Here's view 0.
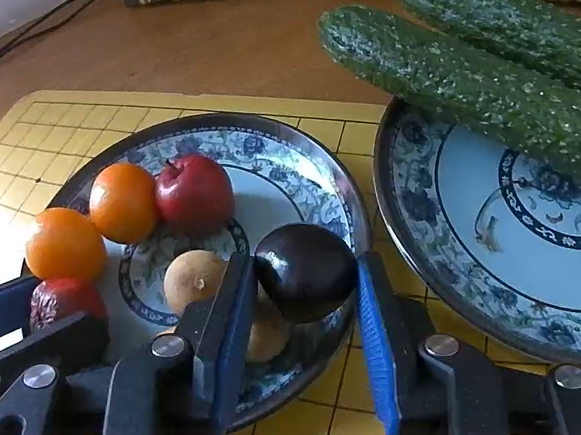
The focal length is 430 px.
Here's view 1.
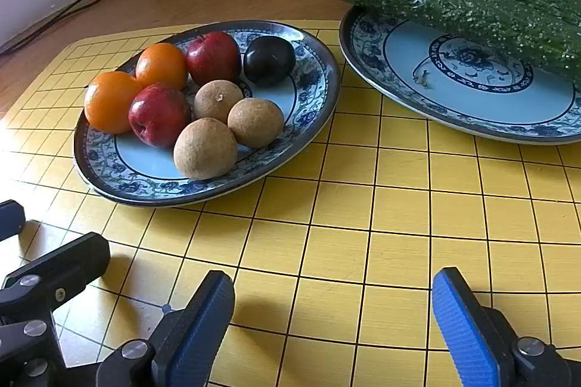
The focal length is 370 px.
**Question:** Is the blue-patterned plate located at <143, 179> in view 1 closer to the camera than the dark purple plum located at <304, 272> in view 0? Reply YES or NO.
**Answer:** NO.

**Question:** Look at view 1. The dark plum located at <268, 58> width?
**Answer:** 1.1 inches.

